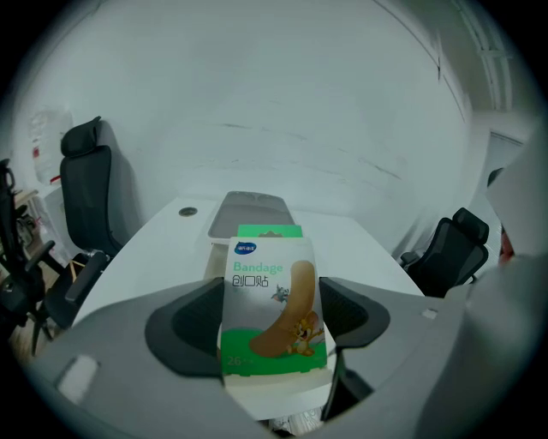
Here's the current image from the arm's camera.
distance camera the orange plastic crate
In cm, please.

No orange plastic crate in view, so I can't say.

farther from camera: pixel column 390, row 230 or pixel column 253, row 103?

pixel column 390, row 230

What's the depth to pixel column 373, row 263 (cm)?

37.5 cm

Find the package and give the pixel.

column 271, row 309

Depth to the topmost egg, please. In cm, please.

I can't find the topmost egg in this picture.

